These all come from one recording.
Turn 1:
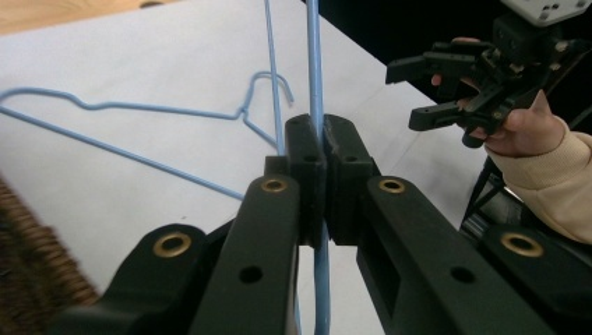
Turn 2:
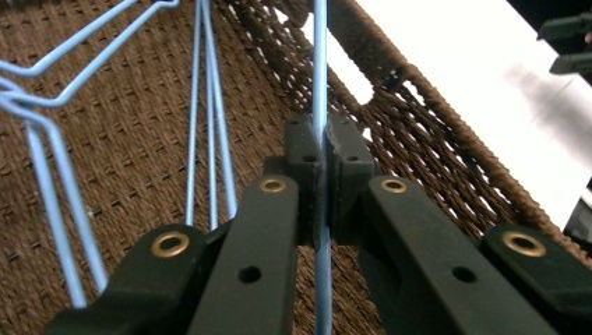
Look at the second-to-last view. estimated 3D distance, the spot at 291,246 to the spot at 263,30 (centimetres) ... 47.7
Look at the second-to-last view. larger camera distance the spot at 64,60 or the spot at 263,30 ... spot at 263,30
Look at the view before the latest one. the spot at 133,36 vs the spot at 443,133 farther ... spot at 443,133
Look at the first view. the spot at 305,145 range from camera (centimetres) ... 9.8
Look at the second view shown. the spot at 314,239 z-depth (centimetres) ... 9.4
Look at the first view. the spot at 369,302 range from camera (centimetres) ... 28.1
